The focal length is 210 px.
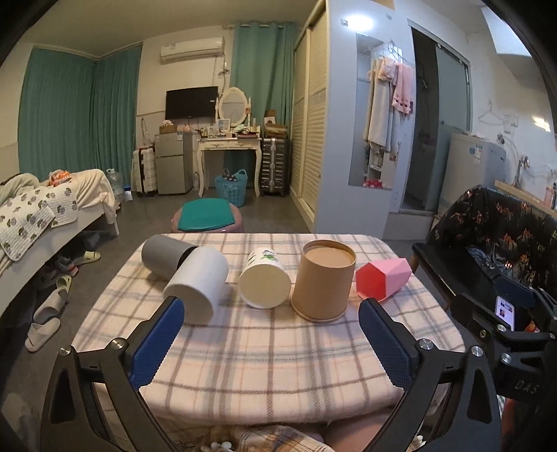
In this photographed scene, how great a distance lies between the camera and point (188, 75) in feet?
6.968

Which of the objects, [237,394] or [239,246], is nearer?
[237,394]

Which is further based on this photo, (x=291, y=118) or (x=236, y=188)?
(x=291, y=118)

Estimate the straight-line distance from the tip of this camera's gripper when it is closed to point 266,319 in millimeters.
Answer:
164

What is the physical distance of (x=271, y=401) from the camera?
0.170 m

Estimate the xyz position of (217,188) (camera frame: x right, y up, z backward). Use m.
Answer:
(-0.538, 0.502, -2.074)

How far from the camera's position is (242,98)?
7.528 feet

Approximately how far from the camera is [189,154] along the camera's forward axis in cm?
248.7

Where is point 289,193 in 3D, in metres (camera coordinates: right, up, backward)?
(0.238, 0.561, -2.650)

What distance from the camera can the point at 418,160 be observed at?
215.8cm

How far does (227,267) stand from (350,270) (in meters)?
0.178

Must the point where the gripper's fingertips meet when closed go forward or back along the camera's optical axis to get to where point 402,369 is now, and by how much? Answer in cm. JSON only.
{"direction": "back", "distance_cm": 7.3}

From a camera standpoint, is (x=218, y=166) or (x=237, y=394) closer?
(x=237, y=394)

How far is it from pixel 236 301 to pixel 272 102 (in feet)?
9.222

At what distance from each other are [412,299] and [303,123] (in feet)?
6.488

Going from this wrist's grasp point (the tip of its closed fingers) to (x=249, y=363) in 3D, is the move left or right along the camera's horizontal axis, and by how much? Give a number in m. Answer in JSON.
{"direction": "left", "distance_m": 0.024}

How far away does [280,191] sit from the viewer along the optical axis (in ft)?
8.372

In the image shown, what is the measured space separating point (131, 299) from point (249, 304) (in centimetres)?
19.4

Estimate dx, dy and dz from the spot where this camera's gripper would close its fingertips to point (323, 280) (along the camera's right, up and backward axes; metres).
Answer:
(0.063, -0.016, -0.118)

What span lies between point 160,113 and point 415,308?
3295mm

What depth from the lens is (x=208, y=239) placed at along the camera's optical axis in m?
0.471

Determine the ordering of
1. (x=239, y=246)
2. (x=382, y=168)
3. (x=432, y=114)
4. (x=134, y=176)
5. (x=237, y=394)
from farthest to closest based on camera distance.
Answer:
1. (x=134, y=176)
2. (x=432, y=114)
3. (x=382, y=168)
4. (x=239, y=246)
5. (x=237, y=394)

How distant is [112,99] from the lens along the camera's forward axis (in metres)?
2.111

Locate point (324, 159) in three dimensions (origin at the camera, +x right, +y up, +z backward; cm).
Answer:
(35.2, 52.1, -131.4)

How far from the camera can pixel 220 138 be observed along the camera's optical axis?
222.5cm

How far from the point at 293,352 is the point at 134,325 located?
21.8cm

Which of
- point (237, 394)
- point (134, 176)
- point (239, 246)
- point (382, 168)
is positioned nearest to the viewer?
point (237, 394)
